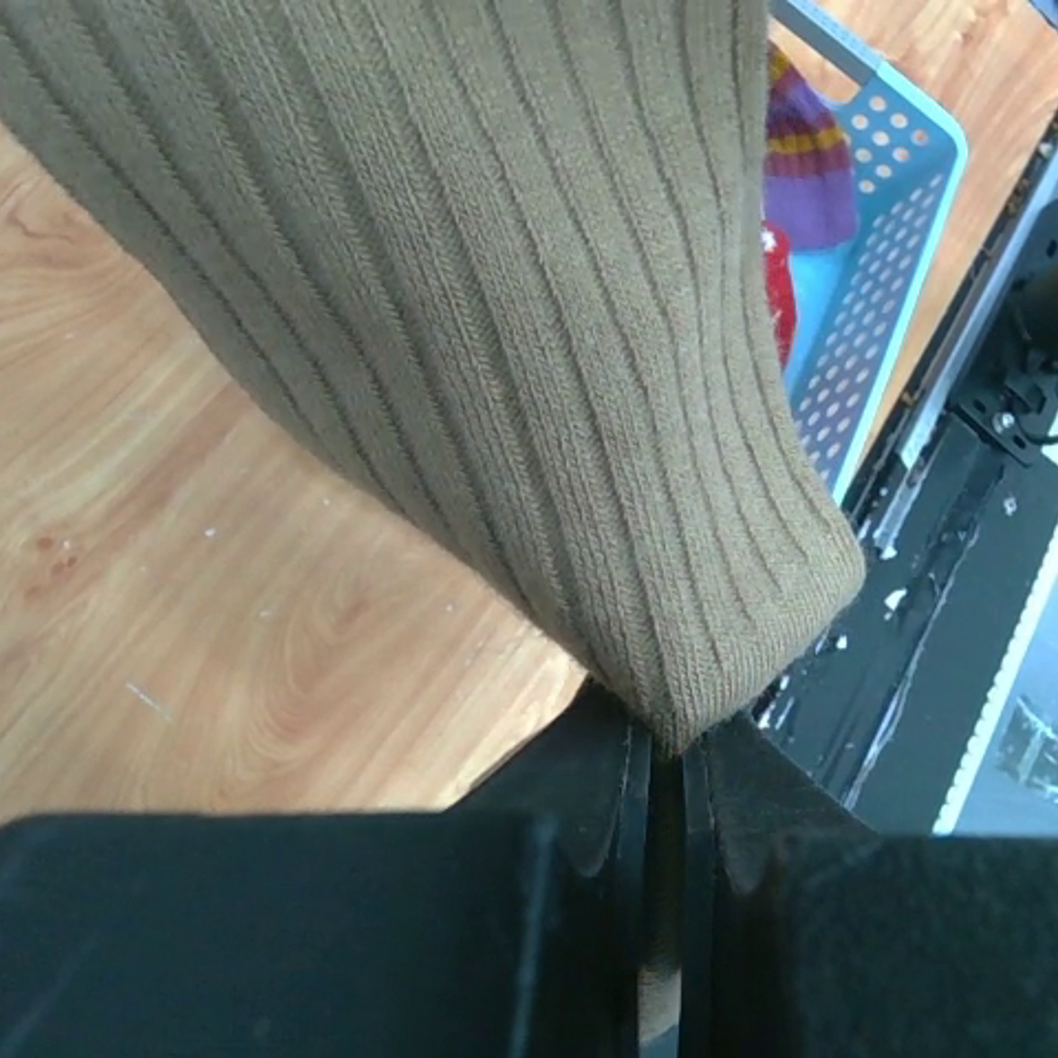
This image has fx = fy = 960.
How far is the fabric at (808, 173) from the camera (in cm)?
49.5
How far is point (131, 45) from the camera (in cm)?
8.3
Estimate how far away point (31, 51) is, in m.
0.09
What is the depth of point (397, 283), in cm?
9.6
